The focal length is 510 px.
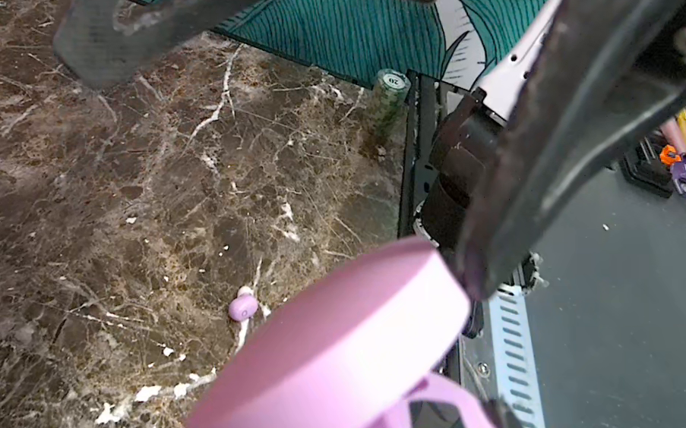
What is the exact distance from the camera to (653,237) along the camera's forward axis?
63.9 cm

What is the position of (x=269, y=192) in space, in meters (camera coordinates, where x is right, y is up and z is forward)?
(-0.070, 0.023, 0.499)

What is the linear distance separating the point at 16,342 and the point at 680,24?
390 millimetres

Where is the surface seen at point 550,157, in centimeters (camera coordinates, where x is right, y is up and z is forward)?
(2.7, 0.7, 6.6)

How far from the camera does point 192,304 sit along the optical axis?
0.40 meters

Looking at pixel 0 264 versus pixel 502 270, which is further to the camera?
pixel 0 264

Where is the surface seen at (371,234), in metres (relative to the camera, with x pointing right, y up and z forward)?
(0.029, -0.016, 0.502)

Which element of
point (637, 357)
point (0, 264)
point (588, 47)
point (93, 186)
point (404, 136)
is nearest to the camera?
point (588, 47)

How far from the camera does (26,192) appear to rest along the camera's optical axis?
422 mm

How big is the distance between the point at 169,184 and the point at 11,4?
311 millimetres

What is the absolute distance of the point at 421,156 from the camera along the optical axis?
0.58 m

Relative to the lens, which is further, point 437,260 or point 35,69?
point 35,69

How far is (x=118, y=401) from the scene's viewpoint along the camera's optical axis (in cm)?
34.6

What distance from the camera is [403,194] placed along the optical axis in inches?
21.52

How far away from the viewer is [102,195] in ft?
1.45

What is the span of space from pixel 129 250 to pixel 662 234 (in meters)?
0.62

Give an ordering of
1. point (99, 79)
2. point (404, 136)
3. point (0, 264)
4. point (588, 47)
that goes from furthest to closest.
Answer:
point (404, 136)
point (0, 264)
point (99, 79)
point (588, 47)

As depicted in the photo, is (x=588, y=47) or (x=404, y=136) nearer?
(x=588, y=47)

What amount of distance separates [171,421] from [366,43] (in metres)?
0.51

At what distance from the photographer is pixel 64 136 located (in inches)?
18.51

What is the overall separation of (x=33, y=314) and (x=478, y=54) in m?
0.58

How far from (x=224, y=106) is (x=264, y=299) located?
0.23 metres

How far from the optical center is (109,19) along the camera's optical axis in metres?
0.12
